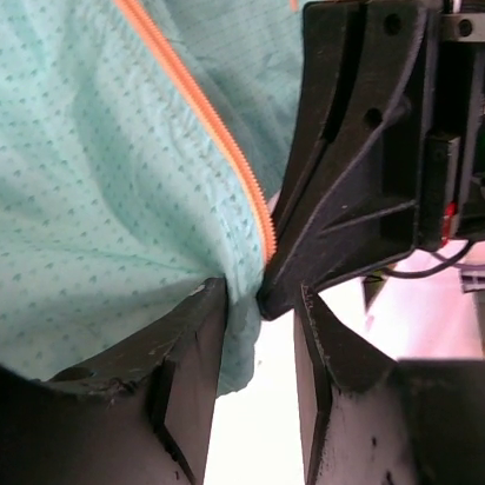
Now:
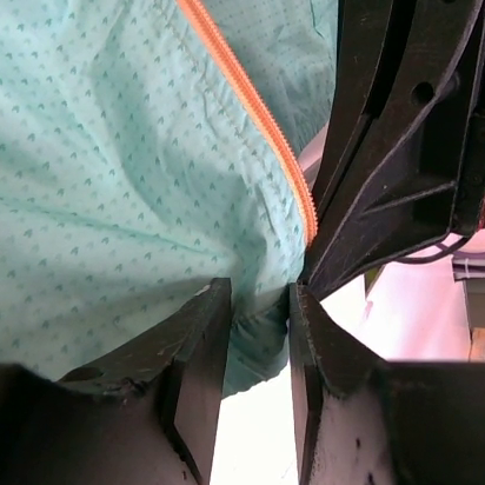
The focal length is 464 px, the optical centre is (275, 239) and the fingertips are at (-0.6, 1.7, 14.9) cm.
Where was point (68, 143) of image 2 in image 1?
[52, 177]
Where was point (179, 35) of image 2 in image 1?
[146, 71]
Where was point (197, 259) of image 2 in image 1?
[171, 273]
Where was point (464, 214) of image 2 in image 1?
[428, 231]
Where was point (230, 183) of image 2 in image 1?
[194, 203]
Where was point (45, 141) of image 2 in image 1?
[30, 177]
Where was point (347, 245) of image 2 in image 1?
[306, 262]
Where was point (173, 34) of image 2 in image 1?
[141, 70]
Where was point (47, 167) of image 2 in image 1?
[32, 200]
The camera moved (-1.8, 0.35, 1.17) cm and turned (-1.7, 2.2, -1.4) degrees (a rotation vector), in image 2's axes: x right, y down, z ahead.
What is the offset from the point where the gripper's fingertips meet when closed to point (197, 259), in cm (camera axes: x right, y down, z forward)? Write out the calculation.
Match in image 1: (171, 273)
Lens distortion: small
With the camera's turn undone = (171, 273) rotated by (1.7, -2.2, 1.4) degrees = (152, 257)
Shift in x = 152 − 197 = -45 px
Pixels from centre = 152 − 275 = -123 px
Depth = (focal length × move right − pixels from centre × move ahead) / shift = (464 × (-1.8) − (-123) × 1.17) / (-45) = (-835.2 − (-143.91)) / (-45) = -691.29 / (-45) = 15.4 cm
Right of the camera = (x − centre x) × depth / focal length = (197 − 275) × 15.4 / 464 = -2.6 cm
Down from the camera = (y − centre y) × depth / focal length = (259 − 239) × 15.4 / 464 = 0.7 cm
From the fingertips = (right, down, depth) − fingertips = (-2.6, 0.7, 15.4) − (-0.6, 1.7, 14.9) = (-2.0, -1.0, 0.5) cm
Between the fingers? maybe
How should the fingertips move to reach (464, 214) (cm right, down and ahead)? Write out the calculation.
Match in image 1: (428, 231)
Lens distortion: small
With the camera's turn undone = (428, 231) rotated by (1.7, -2.2, 1.4) degrees = (409, 221)
Shift in x = 409 − 464 = -55 px
Pixels from centre = 409 − 275 = 134 px
Depth = (focal length × move right − pixels from centre × move ahead) / shift = (464 × (-1.8) − 134 × 1.17) / (-55) = (-835.2 − 156.78) / (-55) = -991.98 / (-55) = 18.0 cm
Right of the camera = (x − centre x) × depth / focal length = (464 − 275) × 18.0 / 464 = 7.3 cm
Down from the camera = (y − centre y) × depth / focal length = (214 − 239) × 18.0 / 464 = -1.0 cm
From the fingertips = (right, down, depth) − fingertips = (7.3, -1.0, 18.0) − (-0.6, 1.7, 14.9) = (7.9, -2.7, 3.1) cm
Between the fingers? no
